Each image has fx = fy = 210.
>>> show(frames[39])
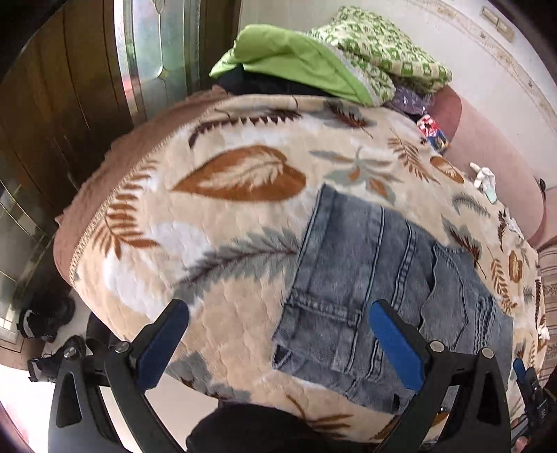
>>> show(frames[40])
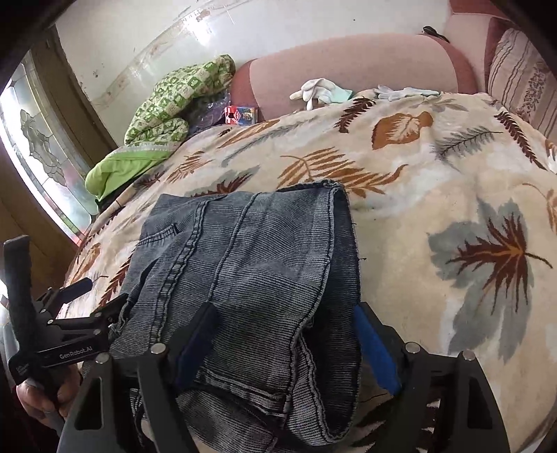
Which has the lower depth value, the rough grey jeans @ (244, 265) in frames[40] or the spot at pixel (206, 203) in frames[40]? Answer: the rough grey jeans @ (244, 265) in frames[40]
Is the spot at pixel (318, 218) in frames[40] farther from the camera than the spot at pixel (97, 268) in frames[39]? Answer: no
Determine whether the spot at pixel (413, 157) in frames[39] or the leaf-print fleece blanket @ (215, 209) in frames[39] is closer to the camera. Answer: the leaf-print fleece blanket @ (215, 209) in frames[39]
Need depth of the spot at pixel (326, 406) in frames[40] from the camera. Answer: 7.9 cm
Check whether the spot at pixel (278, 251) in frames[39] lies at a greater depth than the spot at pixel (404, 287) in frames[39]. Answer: yes
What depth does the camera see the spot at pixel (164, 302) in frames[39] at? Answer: 17.6 cm
